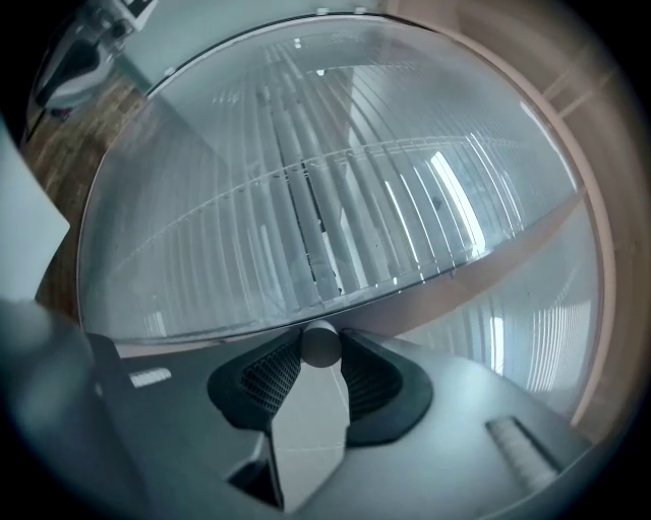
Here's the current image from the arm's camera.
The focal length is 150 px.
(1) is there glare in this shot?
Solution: Yes, there are bright streaky reflections on the shiny curved surface, mostly toward the right.
(2) So is the spot at (337, 348) further from the camera than 7 cm, would you say? Return a boolean.
Solution: True
(3) Estimate how far from the lens the small round grey knob at (321, 343) is. (Unit: cm)
Solution: Maybe 9.9 cm.
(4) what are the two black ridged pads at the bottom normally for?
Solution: gripping and holding objects
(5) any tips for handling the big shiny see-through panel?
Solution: Move it slowly and avoid scraping or pressing hard on its glossy surface.
(6) Where along the depth axis is the spot at (431, 301), counting from the camera, in cm?
Solution: I'd say 10.7 cm.
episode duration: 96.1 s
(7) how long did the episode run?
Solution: 96.1 s
